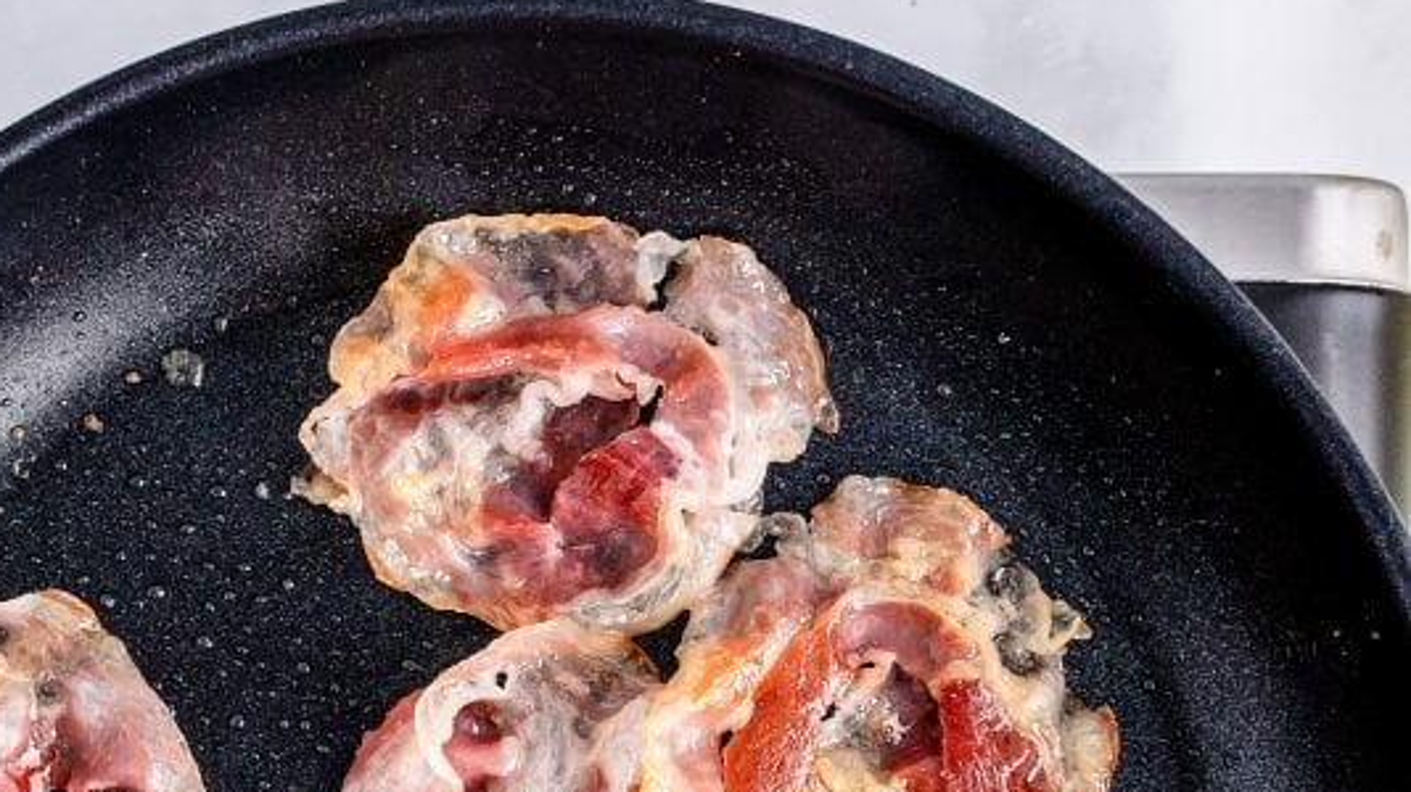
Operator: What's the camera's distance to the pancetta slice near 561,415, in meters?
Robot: 0.558 m
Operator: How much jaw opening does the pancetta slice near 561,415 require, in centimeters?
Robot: 6.3 cm
